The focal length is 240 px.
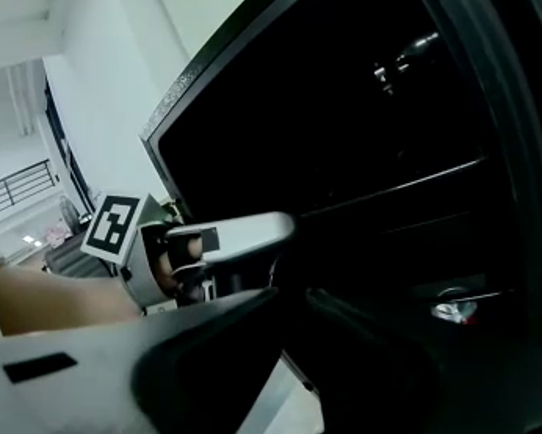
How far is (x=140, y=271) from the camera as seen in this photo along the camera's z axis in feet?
0.55

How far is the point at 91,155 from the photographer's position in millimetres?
1746

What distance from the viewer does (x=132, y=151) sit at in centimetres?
117.0

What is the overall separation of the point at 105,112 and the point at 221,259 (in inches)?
60.17

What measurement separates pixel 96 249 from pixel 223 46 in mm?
200

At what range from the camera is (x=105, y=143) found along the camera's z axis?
4.586 feet

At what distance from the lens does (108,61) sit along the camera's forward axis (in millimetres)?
934

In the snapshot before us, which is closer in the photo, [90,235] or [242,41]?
[242,41]

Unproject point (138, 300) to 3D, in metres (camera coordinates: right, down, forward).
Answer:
(-0.101, 0.066, 0.174)

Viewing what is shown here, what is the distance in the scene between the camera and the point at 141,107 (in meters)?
0.92

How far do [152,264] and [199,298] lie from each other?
68 millimetres

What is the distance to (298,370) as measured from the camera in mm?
356

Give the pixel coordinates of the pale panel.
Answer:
(262, 397)

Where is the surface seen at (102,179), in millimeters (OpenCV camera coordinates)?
(-1409, -255, 1784)

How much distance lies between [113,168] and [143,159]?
567mm

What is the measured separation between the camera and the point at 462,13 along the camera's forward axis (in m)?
0.04

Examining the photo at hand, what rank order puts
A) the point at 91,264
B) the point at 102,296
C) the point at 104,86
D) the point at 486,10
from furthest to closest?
the point at 91,264 > the point at 104,86 > the point at 102,296 > the point at 486,10

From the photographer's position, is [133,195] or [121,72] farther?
[121,72]
